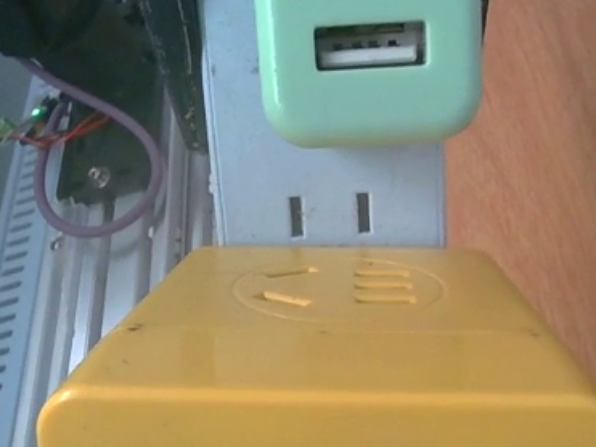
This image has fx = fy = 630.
What depth would a depth sensor at the camera report for point x=442, y=169, in cm? No need to be exact. Reply in plain English.
Answer:
I'd estimate 11cm.
Tell me if point x=179, y=348 is nearer to the camera than 20cm.
Answer:
yes
Let me check the distance from point x=84, y=219 to point x=179, y=348. In cm, please. No need to be exact. Reply in plain English.
Answer:
Around 36cm.
Which is nearer to the camera, would you say: point x=87, y=13 or point x=325, y=113? Reply in plain English.
Answer:
Pretty sure it's point x=325, y=113.
What distance separates point x=437, y=264 from the camera, in cm? No need to be exact. Reply in plain English.
Answer:
Maybe 10cm.
Report the point-to-point distance between point x=233, y=407 and point x=442, y=169. In cm, please. No need to be exact. Reply in plain English.
Answer:
Roughly 6cm.
Depth estimate for point x=233, y=407, please. In cm, please. No need to be exact. Reply in plain English.
Answer:
Depth: 6cm.
Please give distance of point x=325, y=113 from point x=87, y=13. In cm, please. No need to be exact. Reply in plain English.
Answer:
That's roughly 35cm.
